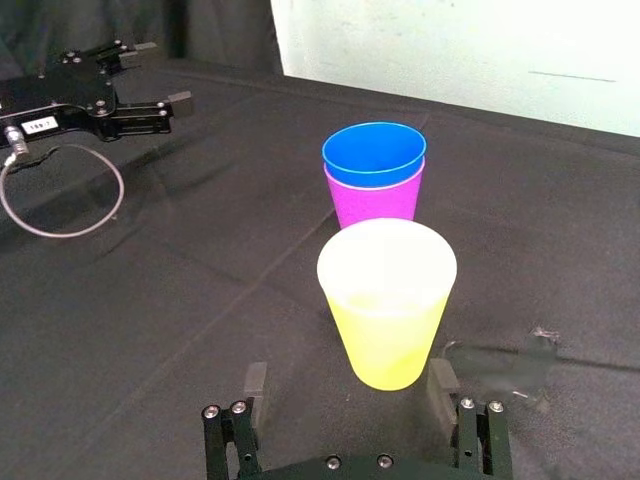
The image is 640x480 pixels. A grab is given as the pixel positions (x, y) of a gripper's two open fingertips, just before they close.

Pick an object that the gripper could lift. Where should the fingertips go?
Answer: [[306, 299], [470, 300]]

